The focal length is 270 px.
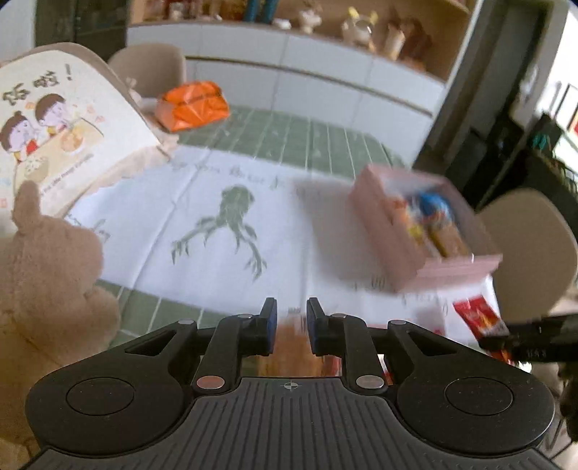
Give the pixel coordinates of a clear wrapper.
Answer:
[293, 347]

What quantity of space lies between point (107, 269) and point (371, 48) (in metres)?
1.361

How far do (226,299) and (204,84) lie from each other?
1.506 feet

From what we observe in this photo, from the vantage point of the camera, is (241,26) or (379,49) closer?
(241,26)

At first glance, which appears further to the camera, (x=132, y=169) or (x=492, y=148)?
(x=492, y=148)

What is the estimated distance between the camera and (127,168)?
0.360 metres

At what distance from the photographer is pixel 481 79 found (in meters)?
2.004

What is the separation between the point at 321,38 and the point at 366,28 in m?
0.289

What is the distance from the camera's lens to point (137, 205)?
0.331 metres

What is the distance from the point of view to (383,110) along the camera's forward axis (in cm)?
120.7

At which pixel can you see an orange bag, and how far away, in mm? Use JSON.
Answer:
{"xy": [192, 105], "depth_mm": 476}

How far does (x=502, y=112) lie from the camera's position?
154.6 cm

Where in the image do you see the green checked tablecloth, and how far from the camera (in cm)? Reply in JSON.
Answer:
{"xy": [325, 141], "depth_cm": 57.4}

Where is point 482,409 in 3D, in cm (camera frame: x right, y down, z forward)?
(4.5, 4.0, 4.1)

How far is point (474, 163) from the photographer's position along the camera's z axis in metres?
1.736

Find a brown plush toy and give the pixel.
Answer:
[47,289]

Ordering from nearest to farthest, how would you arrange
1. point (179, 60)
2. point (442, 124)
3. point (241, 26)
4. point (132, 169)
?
1. point (132, 169)
2. point (179, 60)
3. point (241, 26)
4. point (442, 124)

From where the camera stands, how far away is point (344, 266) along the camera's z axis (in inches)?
13.34

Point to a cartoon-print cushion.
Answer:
(43, 137)

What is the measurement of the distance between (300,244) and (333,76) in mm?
1099

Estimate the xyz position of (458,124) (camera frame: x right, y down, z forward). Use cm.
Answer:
(192.8, -130.6, 243.6)

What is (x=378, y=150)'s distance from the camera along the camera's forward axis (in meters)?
0.613

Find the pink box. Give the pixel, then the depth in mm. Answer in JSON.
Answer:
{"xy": [397, 239], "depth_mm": 321}
